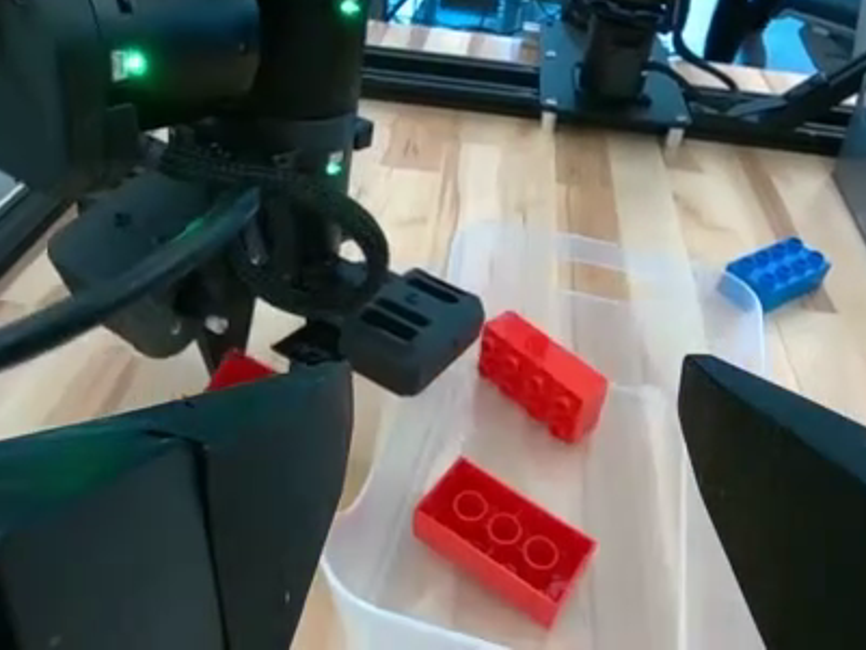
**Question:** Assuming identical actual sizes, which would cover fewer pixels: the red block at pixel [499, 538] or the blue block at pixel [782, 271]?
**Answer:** the blue block

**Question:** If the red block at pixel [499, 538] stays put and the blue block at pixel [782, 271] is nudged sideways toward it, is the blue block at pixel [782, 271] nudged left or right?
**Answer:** left

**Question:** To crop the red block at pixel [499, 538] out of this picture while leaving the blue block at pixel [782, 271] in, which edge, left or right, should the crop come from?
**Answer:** left

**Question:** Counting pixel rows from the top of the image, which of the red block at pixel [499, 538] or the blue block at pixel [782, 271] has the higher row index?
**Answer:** the red block

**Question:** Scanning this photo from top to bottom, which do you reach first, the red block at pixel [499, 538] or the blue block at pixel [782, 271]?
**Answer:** the blue block

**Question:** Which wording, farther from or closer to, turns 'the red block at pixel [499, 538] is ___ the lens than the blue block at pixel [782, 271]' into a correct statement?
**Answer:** closer to

